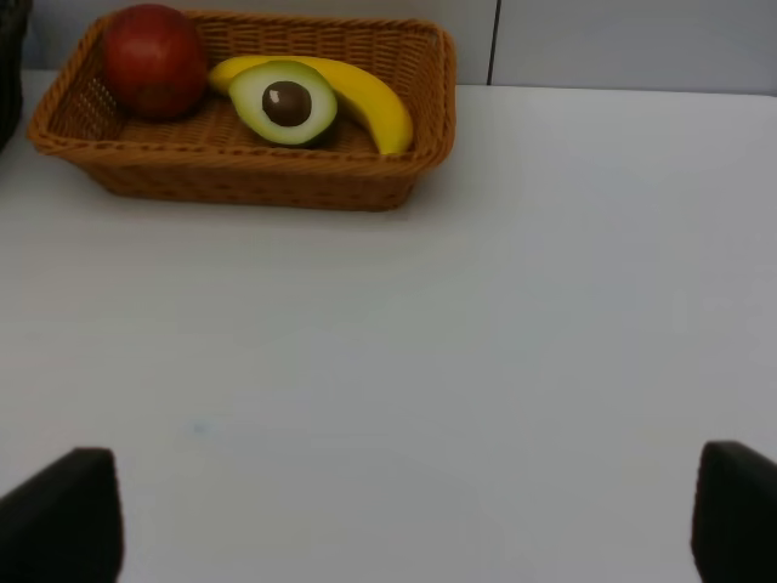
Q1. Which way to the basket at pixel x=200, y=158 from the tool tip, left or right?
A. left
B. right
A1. A. left

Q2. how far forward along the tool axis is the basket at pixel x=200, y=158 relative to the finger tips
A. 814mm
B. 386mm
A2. B. 386mm

